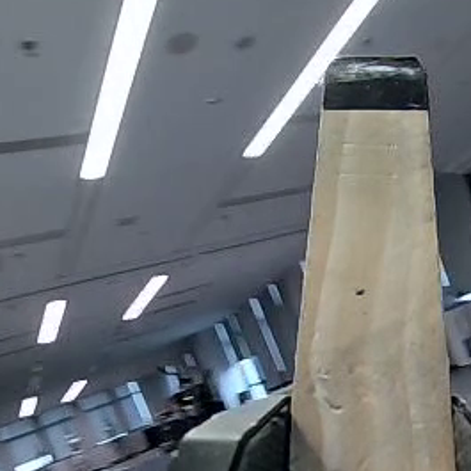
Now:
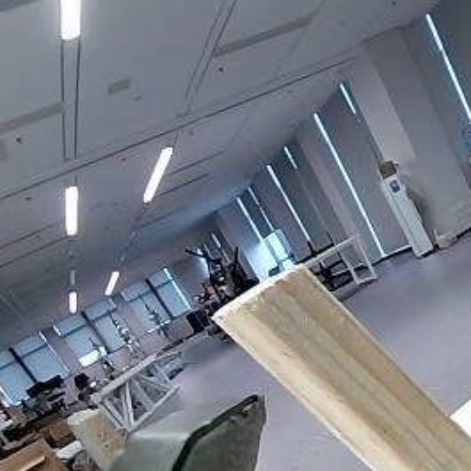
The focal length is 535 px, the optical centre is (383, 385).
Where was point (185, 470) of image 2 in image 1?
on the gripper
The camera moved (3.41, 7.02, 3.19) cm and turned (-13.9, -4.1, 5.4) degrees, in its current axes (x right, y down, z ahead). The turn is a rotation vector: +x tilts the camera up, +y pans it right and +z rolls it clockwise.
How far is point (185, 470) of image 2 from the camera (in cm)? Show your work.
In image 1: it moves with the camera, so can't triangulate
Depth ≈ 7.0 cm
